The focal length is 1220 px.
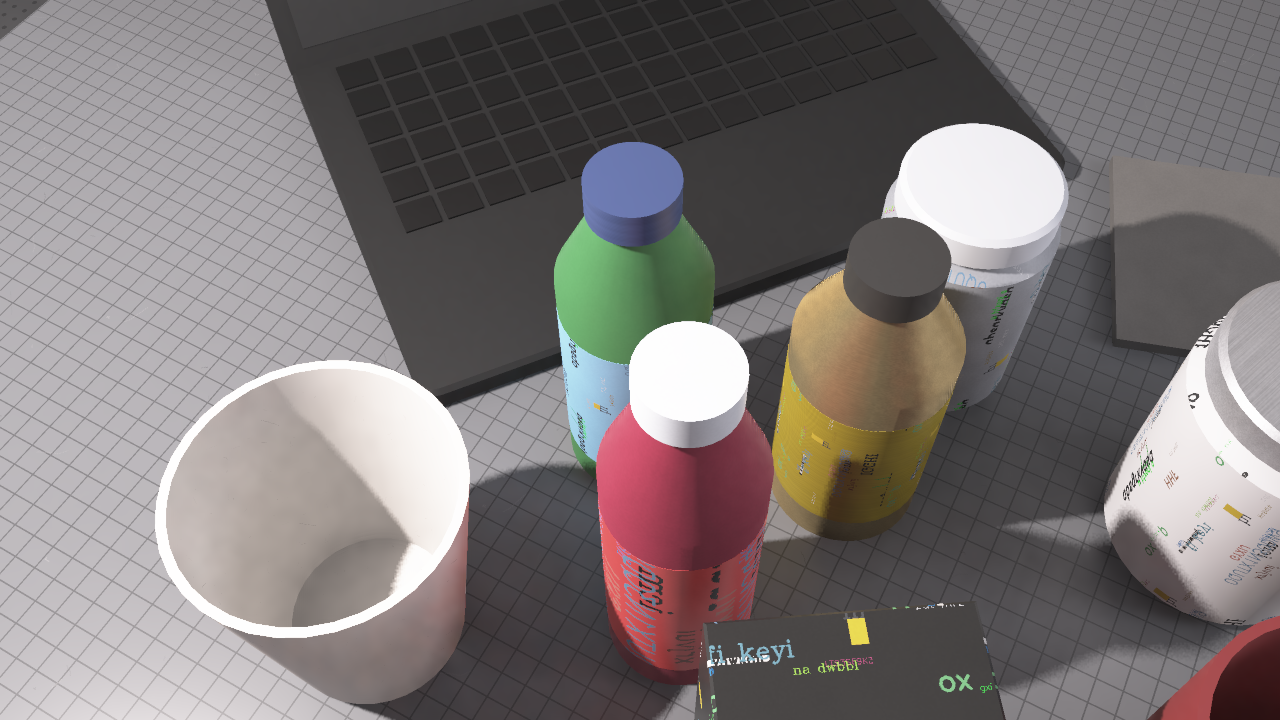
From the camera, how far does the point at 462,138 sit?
553 millimetres

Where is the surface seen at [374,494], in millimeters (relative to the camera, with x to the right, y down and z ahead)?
(-94, 48, 431)

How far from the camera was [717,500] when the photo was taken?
32.4cm

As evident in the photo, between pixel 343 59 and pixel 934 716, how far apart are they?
16.82 inches

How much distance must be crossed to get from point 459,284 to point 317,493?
12.0 centimetres

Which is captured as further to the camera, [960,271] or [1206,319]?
[1206,319]

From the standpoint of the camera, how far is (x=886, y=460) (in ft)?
1.32

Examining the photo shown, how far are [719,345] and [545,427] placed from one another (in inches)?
7.29

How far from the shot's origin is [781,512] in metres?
0.46

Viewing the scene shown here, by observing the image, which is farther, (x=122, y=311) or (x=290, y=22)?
(x=290, y=22)

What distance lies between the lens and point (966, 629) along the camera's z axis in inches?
12.00

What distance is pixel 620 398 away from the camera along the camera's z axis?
411 millimetres

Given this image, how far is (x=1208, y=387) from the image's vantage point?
374mm

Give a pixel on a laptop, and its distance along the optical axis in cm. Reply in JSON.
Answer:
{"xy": [557, 83], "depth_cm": 57.3}

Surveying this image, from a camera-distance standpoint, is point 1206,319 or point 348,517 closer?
point 348,517

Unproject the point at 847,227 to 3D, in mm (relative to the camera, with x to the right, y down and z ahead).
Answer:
(89, -57, 523)

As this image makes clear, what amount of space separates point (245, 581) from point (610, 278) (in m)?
0.16

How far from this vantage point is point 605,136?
1.818 ft
